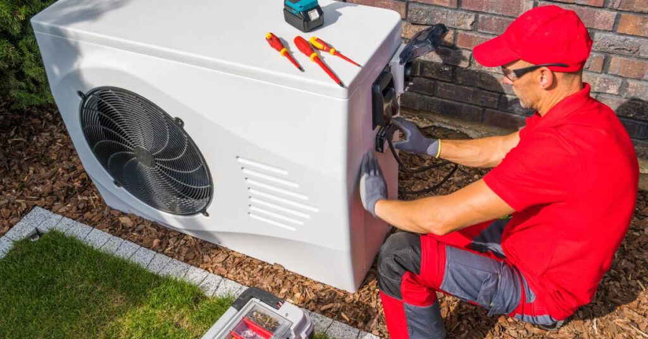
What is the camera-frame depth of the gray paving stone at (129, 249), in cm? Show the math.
Edge pixels: (122, 240), (140, 248)
Actual span parallel to the image plane ≈ 9.4 cm
Span in pixels = sqrt((140 - 122)^2 + (248 - 240)^2) = 20 px
Focal length ≈ 580 px
Depth = focal length * actual span / span in pixels = 580 * 9.4 / 20 = 272.6 cm
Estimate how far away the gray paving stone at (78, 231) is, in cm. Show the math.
Edge pixels: (66, 223), (90, 232)
Actual span parallel to the image plane ≈ 12.7 cm
Span in pixels = sqrt((90 - 66)^2 + (232 - 223)^2) = 26 px
Depth = focal length * actual span / span in pixels = 580 * 12.7 / 26 = 283.3 cm
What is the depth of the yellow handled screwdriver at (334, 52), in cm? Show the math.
Edge pixels: (309, 38), (360, 67)
Actual span parallel to the image plane ≈ 19.2 cm
Span in pixels = sqrt((360 - 309)^2 + (67 - 38)^2) = 59 px
Depth = focal length * actual span / span in pixels = 580 * 19.2 / 59 = 188.7 cm
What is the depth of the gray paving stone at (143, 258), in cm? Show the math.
Edge pixels: (150, 249), (140, 265)
Actual span parallel to the image plane ≈ 8.7 cm
Span in pixels = sqrt((150 - 140)^2 + (265 - 249)^2) = 19 px
Depth = focal length * actual span / span in pixels = 580 * 8.7 / 19 = 265.6 cm
